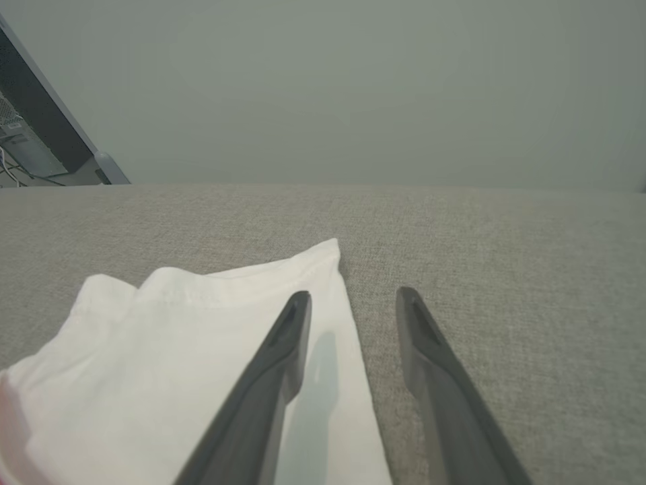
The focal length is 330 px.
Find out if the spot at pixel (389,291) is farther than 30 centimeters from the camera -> No.
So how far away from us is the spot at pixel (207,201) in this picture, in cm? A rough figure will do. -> The spot at pixel (207,201) sits about 20 centimeters away.
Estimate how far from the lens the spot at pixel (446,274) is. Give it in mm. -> Approximately 116 millimeters.
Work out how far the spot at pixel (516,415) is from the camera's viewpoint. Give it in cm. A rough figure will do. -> The depth is 8 centimeters.
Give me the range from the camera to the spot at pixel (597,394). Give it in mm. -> Maybe 75 millimeters.
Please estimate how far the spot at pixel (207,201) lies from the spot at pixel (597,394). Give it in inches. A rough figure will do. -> Around 8 inches.
